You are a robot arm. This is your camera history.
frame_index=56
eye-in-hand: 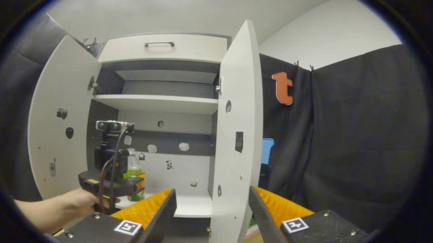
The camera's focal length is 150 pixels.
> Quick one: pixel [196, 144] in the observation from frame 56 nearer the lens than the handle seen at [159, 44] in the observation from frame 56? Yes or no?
No
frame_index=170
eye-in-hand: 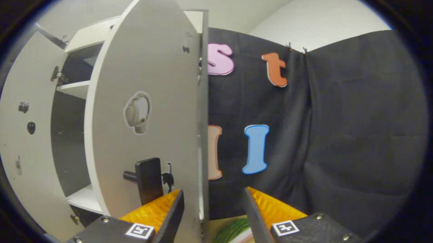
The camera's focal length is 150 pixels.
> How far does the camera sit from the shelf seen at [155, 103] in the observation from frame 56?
0.500 m
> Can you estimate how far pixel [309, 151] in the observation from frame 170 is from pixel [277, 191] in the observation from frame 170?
0.407 m
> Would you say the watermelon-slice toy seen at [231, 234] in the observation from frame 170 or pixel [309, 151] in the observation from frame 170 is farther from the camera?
Pixel [309, 151] in the observation from frame 170
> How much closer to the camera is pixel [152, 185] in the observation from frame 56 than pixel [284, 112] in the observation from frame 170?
0.210 m
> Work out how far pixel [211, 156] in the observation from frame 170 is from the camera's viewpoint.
0.725 m
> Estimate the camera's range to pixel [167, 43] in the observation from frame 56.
0.466 m
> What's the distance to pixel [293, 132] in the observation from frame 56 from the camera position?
0.981 m
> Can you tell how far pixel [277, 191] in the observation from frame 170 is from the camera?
0.858 m
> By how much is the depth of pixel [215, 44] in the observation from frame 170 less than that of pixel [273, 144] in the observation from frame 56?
0.173 m
